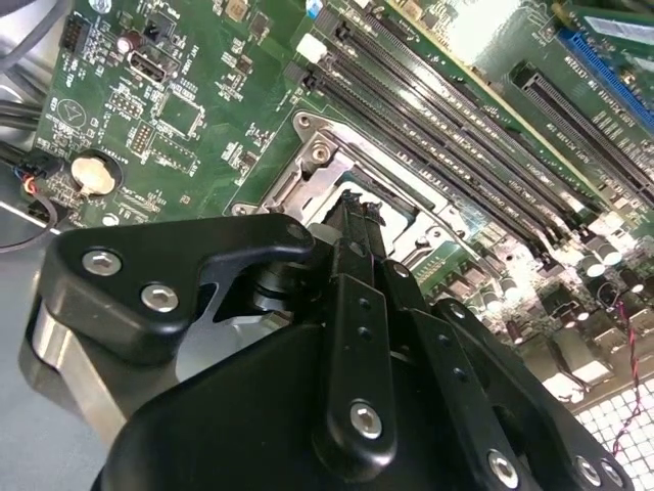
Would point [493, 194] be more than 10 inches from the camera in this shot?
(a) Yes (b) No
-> b
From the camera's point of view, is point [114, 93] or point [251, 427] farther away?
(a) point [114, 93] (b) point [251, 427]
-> a
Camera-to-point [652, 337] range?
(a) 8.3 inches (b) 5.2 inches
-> a
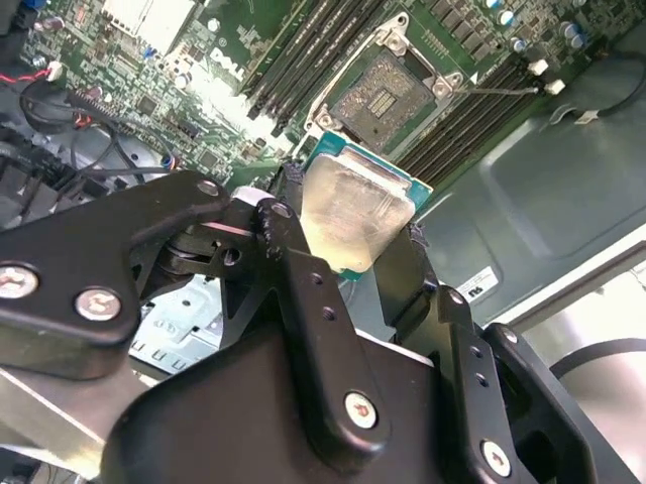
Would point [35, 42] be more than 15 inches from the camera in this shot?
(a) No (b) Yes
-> a
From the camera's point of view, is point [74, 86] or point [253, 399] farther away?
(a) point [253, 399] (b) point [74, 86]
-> b
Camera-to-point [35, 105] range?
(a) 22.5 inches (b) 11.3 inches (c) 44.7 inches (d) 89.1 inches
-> b
